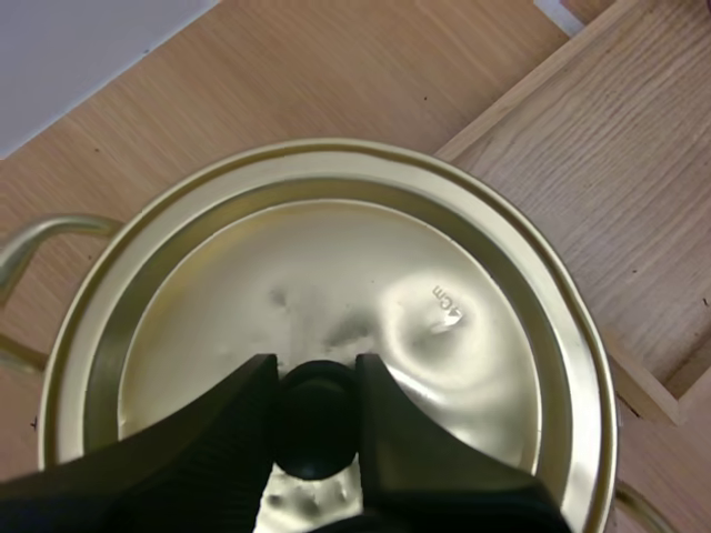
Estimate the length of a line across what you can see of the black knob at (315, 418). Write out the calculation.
True span ≈ 3.2 cm
Opposite edges: (315, 361), (315, 480)
Span in pixels = 480 - 361 = 119 px
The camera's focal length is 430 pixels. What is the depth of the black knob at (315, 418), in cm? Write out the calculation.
Depth = focal length * true span / span in pixels = 430 * 3.2 / 119 = 11.6 cm
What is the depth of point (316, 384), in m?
0.118
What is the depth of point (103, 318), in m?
0.133
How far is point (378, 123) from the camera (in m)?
0.228
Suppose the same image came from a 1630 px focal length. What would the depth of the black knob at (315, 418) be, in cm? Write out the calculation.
Depth = focal length * true span / span in pixels = 1630 * 3.2 / 119 = 43.8 cm
